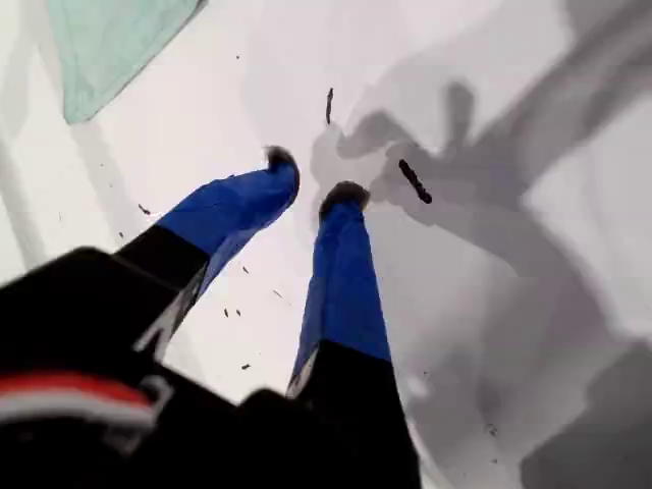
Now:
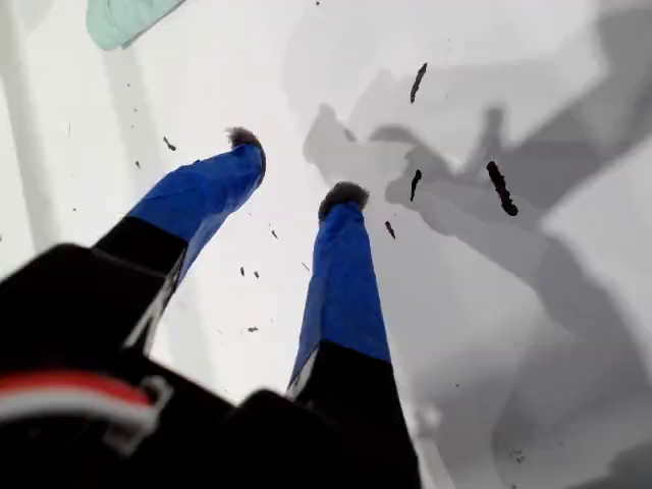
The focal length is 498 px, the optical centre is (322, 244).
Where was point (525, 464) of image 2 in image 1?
[498, 436]
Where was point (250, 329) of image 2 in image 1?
[243, 367]
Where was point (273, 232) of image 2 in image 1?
[245, 270]
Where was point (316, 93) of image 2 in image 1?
[259, 139]
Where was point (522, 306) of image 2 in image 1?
[459, 283]
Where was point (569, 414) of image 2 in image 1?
[522, 374]
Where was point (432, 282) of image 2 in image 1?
[384, 281]
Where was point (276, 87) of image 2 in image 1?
[228, 142]
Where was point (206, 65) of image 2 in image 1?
[171, 138]
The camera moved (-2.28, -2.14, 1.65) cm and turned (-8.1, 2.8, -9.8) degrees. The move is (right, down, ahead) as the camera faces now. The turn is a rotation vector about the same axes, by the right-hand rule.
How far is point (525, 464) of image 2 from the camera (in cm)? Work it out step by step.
In image 1: (498, 436)
Lens distortion: small
Without the rotation = (498, 436) rotated by (8.1, -2.8, 9.8) degrees = (437, 380)
Parallax in x = 437 - 525 = -88 px
Pixels from centre = 437 - 322 = 115 px
Depth = (focal length * move right - pixels from centre * move ahead) / parallax = (498 * (-2.28) - 115 * 1.65) / (-88) = (-1135.44 - 189.75) / (-88) = -1325.19 / (-88) = 15.1 cm
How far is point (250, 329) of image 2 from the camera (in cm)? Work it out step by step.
In image 1: (243, 367)
Lens distortion: small
Without the rotation = (243, 367) rotated by (8.1, -2.8, 9.8) degrees = (206, 279)
Parallax in y = 279 - 329 = -50 px
Pixels from centre = 279 - 244 = 35 px
Depth = (focal length * move down - pixels from centre * move ahead) / parallax = (498 * (-2.14) - 35 * 1.65) / (-50) = (-1065.72 - 57.75) / (-50) = -1123.47 / (-50) = 22.5 cm
